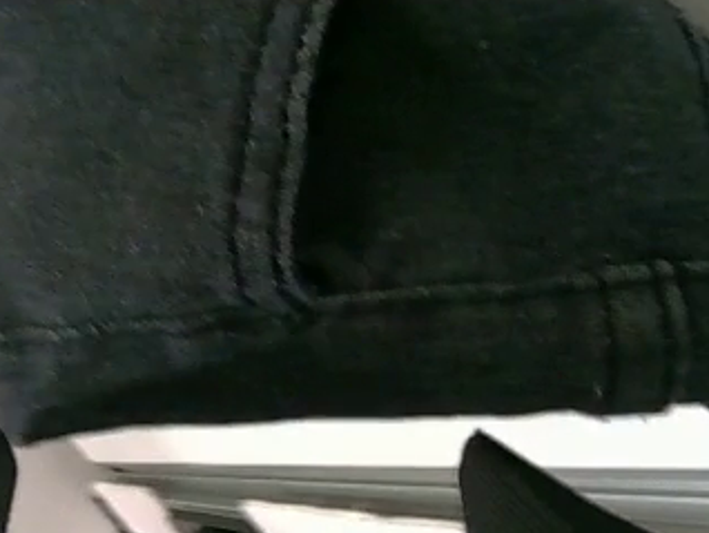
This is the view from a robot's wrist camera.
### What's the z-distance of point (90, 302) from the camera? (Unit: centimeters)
11.4

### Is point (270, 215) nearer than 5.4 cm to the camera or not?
No

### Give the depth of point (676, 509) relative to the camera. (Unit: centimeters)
27.5

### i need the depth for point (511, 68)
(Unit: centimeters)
12.1

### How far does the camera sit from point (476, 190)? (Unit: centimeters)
11.8

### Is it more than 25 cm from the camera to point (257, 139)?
No

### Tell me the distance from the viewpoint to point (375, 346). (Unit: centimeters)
11.4

